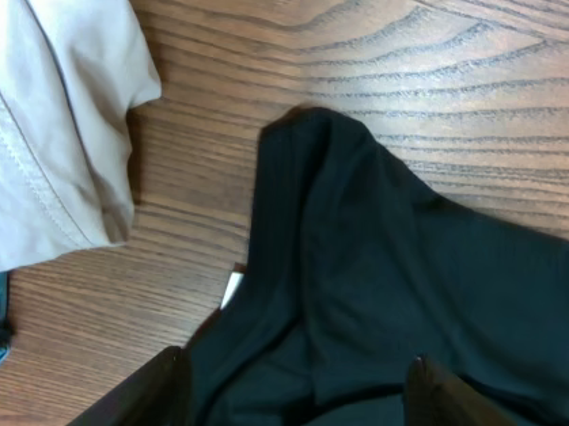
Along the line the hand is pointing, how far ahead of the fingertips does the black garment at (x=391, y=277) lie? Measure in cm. 13.2
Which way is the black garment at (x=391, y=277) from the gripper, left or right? right
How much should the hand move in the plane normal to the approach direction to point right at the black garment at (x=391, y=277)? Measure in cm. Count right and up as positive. (5.0, -6.5)
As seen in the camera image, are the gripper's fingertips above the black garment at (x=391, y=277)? no
